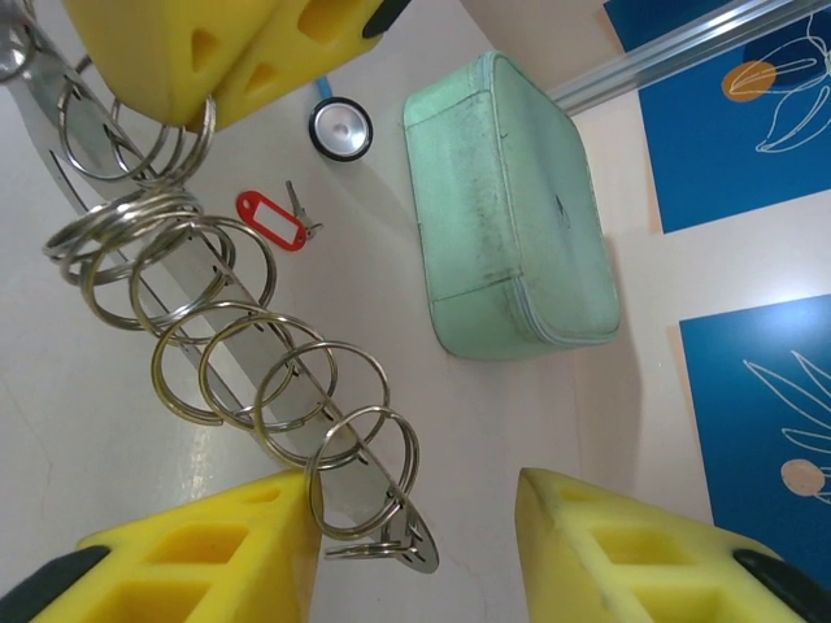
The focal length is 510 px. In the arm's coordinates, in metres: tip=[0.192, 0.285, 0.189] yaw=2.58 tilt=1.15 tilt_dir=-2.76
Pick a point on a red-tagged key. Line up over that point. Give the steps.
Red-tagged key: pixel (274, 218)
Going straight down, the gripper lands at: (49, 495)
Offset right in the image ≈ 0.082 m
Offset up in the image ≈ 0.160 m
Image right, in the arm's axes = (cos(yaw), sin(yaw)) = (cos(2.58), sin(2.58)) = (-0.846, 0.533)
Image up, in the arm's axes = (-sin(yaw), cos(yaw)) = (-0.533, -0.846)
Move = offset right · image right + offset up · image up = 0.082 · (-0.846, 0.533) + 0.160 · (-0.533, -0.846) = (-0.155, -0.092) m
Target = tip + move = (0.192, 0.285) + (-0.155, -0.092) = (0.037, 0.193) m
Length of the move = √((-0.155)² + (-0.092)²) = 0.180 m
Lined up to begin with (within 0.02 m)? 0.180 ≥ 0.02, so no
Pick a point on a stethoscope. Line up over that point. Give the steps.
Stethoscope: pixel (340, 127)
Going straight down, the gripper lands at: (49, 495)
Offset right in the image ≈ 0.119 m
Offset up in the image ≈ 0.248 m
Image right, in the arm's axes = (cos(yaw), sin(yaw)) = (cos(2.58), sin(2.58)) = (-0.846, 0.533)
Image up, in the arm's axes = (-sin(yaw), cos(yaw)) = (-0.533, -0.846)
Move = offset right · image right + offset up · image up = 0.119 · (-0.846, 0.533) + 0.248 · (-0.533, -0.846) = (-0.233, -0.146) m
Target = tip + move = (0.192, 0.285) + (-0.233, -0.146) = (-0.041, 0.139) m
Length of the move = √((-0.233)² + (-0.146)²) = 0.275 m
Lined up to begin with (within 0.02 m)? 0.275 ≥ 0.02, so no
